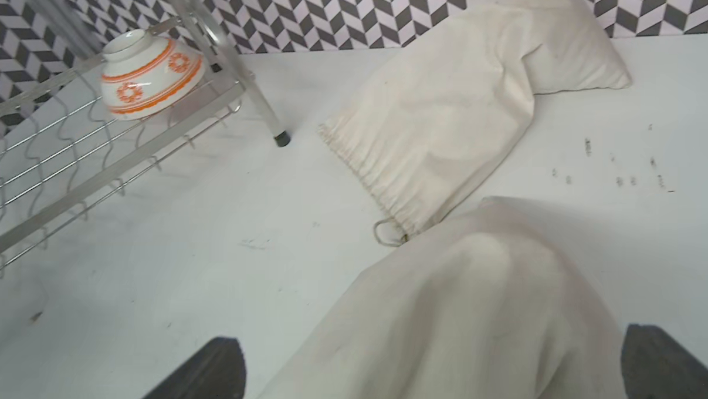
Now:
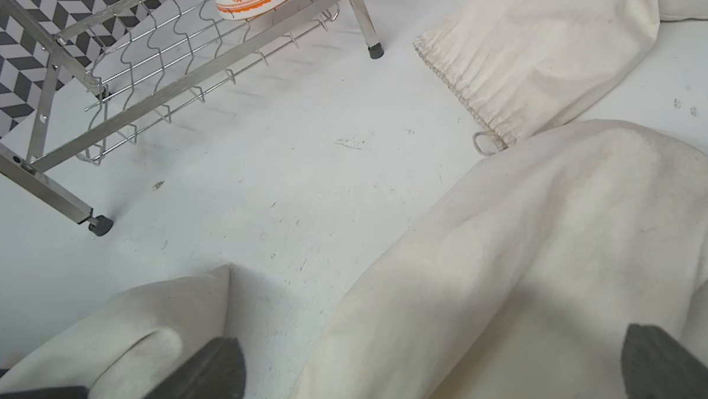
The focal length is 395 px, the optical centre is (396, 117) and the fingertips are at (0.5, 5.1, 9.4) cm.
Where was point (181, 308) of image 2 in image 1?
out of view
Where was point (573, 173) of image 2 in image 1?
[441, 283]
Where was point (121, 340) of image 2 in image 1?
out of view
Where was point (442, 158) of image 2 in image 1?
[346, 251]
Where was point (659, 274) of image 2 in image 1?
[509, 381]
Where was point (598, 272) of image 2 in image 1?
[460, 385]
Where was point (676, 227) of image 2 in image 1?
[524, 330]
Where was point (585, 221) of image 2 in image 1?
[451, 332]
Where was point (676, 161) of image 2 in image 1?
[525, 262]
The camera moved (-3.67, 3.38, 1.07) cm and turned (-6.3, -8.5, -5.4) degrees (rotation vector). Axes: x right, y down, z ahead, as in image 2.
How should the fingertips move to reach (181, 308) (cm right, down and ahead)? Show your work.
In image 1: out of view, so can't triangulate
Depth: about 24.2 cm
Right of the camera: about -13.3 cm
Down from the camera: about 10.9 cm
Offset = (right, down, depth) - fingertips = (-13.3, 10.9, 24.2) - (0.5, 5.1, 9.4) = (-13.8, 5.8, 14.8) cm
Would the fingertips close on that exact spot? no
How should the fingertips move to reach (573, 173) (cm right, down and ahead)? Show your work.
In image 1: (441, 283)
Lens distortion: small
With the camera's turn undone = (441, 283) rotated by (6.3, 8.5, 5.4) degrees = (485, 243)
Parallax in x = 485 - 573 = -88 px
Pixels from centre = 485 - 396 = 89 px
Depth = (focal length * move right - pixels from centre * move ahead) / parallax = (395 * (-3.67) - 89 * 1.07) / (-88) = (-1449.65 - 95.23) / (-88) = -1544.88 / (-88) = 17.6 cm
Right of the camera: about 7.9 cm
Down from the camera: about 2.3 cm
Offset = (right, down, depth) - fingertips = (7.9, 2.3, 17.6) - (0.5, 5.1, 9.4) = (7.4, -2.8, 8.2) cm
Would the fingertips close on that exact spot? no
